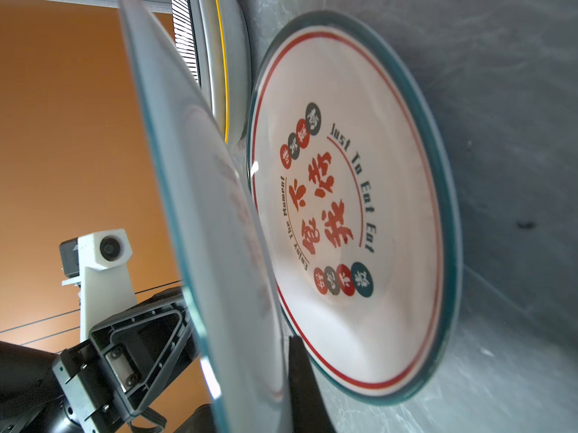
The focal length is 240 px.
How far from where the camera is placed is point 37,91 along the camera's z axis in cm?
47.2

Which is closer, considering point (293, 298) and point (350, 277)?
point (350, 277)

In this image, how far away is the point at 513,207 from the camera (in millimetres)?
76

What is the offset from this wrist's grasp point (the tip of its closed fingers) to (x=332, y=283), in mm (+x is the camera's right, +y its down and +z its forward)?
(29, -10, 58)

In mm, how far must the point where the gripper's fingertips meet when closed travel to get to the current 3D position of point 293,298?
98

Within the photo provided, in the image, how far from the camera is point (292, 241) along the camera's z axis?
7.65 inches

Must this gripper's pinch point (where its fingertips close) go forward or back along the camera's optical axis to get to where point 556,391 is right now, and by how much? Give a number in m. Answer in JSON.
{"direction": "back", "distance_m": 0.020}

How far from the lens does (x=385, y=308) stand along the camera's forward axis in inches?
4.41

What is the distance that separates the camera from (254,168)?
21.8 centimetres

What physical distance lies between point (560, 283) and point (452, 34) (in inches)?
3.08

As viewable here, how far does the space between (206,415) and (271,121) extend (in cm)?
40.4

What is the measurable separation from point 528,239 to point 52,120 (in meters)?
0.72

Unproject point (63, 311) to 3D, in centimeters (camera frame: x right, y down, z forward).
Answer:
(-49.0, 19.4, 52.0)

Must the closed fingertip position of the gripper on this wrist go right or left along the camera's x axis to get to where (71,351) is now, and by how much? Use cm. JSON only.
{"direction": "left", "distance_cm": 15.3}

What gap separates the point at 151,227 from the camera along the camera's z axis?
22.70 inches

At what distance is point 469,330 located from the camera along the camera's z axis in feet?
0.31

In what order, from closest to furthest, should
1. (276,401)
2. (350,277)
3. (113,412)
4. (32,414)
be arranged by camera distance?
(276,401) < (350,277) < (113,412) < (32,414)

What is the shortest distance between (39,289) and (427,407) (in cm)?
70.4

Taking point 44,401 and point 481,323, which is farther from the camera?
point 44,401

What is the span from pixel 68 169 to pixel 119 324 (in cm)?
50.3

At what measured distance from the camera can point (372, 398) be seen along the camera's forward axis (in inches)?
4.63

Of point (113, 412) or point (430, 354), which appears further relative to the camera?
point (113, 412)

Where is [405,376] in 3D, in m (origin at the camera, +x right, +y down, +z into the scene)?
(0.046, 0.059, 0.099)

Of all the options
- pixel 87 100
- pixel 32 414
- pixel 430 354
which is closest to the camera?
pixel 430 354

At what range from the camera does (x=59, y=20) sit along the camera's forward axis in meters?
0.48

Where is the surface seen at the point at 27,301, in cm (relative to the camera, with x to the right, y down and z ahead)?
(-54.2, 16.5, 49.3)
